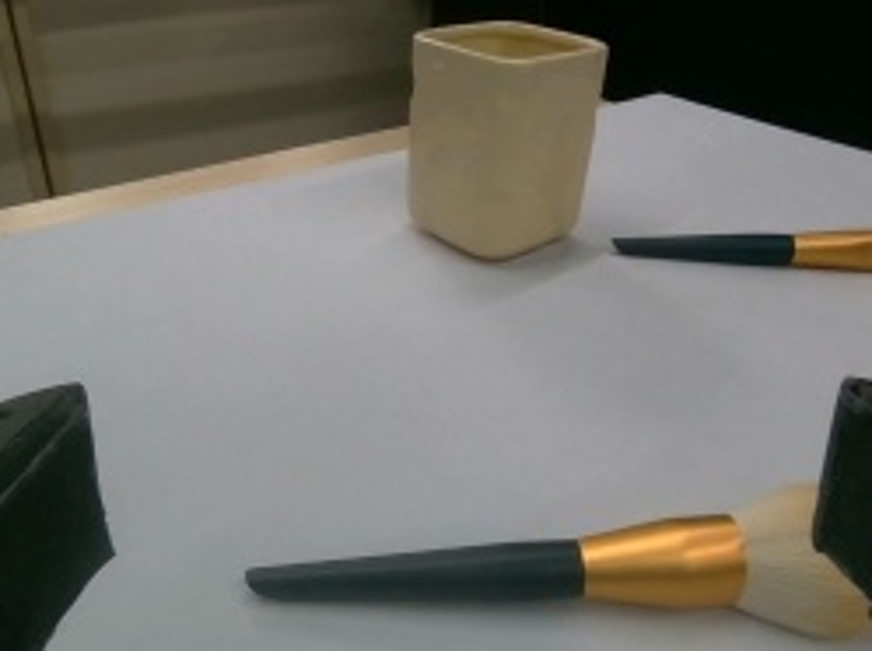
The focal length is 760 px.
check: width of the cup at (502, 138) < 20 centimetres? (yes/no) yes
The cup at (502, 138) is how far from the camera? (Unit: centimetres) 37.3
